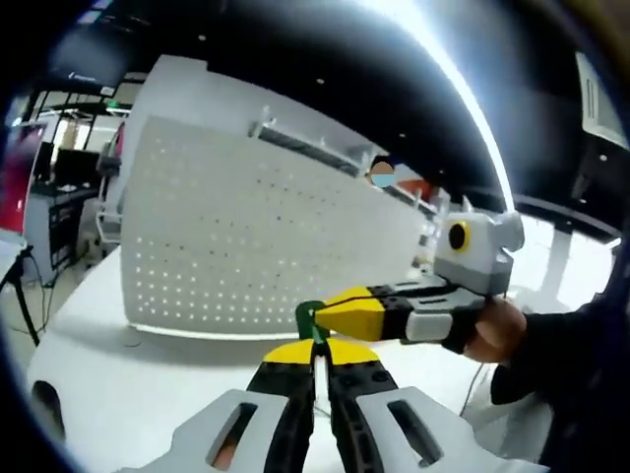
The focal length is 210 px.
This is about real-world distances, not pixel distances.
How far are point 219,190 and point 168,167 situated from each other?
0.305ft

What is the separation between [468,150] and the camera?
2599 millimetres

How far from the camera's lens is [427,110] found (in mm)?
2107

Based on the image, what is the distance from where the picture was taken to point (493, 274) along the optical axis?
0.381 ft

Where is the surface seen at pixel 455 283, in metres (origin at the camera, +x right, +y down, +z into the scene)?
(0.122, 0.037, 0.154)

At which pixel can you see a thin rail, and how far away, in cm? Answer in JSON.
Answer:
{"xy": [295, 143], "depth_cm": 238.3}

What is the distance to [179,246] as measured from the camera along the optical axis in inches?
11.05

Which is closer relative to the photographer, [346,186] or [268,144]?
[268,144]

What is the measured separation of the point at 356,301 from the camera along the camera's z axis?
14.6 centimetres

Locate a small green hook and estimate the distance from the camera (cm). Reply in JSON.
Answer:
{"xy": [309, 317], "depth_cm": 14.9}

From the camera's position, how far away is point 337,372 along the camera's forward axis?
2.77 inches

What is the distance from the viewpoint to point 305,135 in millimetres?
2823

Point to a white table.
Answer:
(128, 384)

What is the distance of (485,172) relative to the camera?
299.2cm

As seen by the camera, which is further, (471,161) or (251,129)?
(471,161)

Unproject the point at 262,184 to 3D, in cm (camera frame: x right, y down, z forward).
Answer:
(-9.1, -9.2, 32.5)

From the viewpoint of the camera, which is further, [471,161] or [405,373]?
[471,161]

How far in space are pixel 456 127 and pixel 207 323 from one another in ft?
11.130

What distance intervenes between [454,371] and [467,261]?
475 mm

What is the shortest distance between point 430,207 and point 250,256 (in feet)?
15.037
